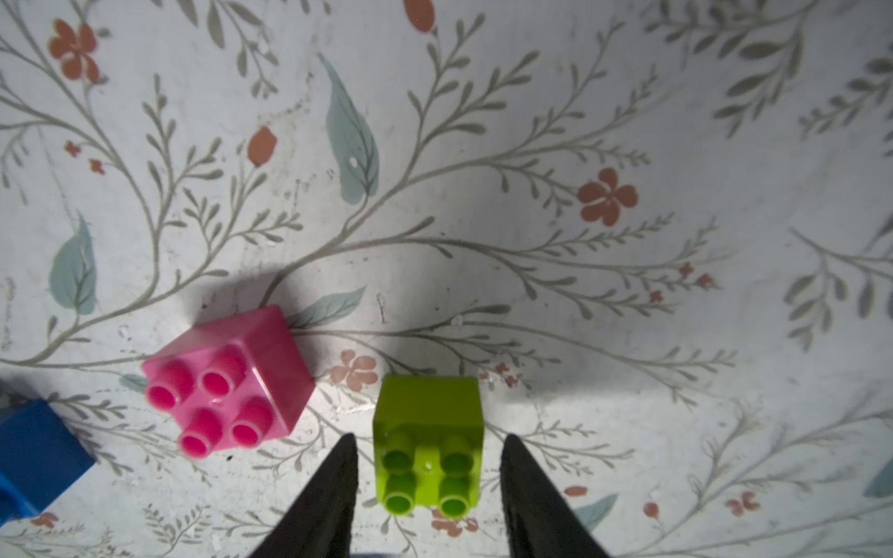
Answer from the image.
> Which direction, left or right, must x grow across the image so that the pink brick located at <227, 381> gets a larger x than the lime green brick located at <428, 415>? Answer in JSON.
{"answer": "left"}
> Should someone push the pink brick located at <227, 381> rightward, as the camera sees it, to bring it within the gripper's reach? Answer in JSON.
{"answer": "yes"}
